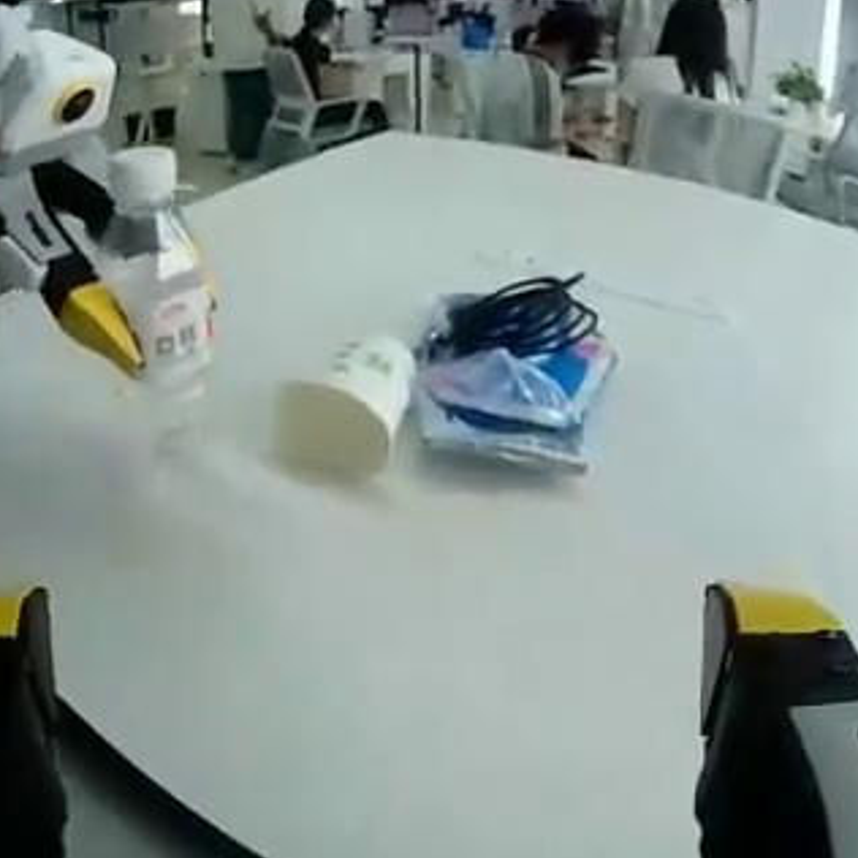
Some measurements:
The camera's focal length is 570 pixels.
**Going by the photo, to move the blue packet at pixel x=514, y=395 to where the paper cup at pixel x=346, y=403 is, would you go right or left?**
Left.

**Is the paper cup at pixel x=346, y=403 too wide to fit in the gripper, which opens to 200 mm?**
No.

